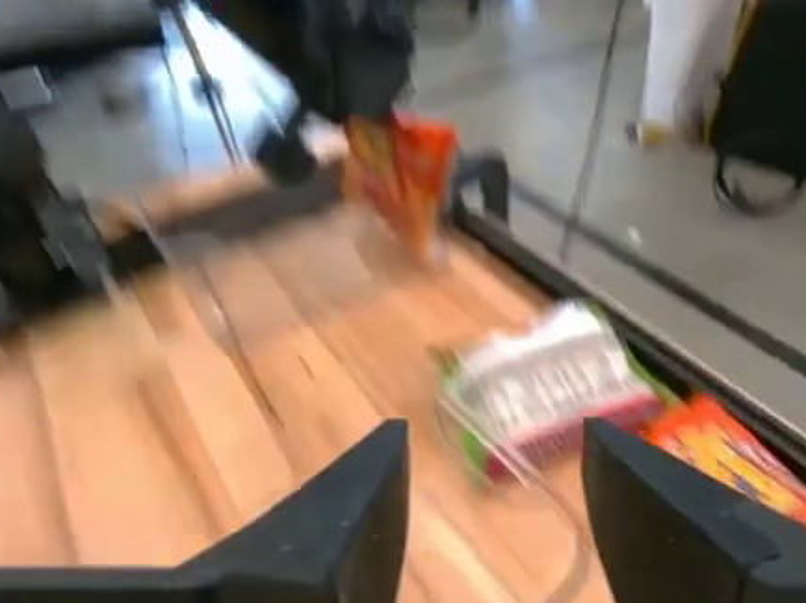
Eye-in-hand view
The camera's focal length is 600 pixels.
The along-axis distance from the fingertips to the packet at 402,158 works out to 43.3 cm.
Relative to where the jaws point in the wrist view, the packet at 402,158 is 1.8 cm up.
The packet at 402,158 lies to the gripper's left.
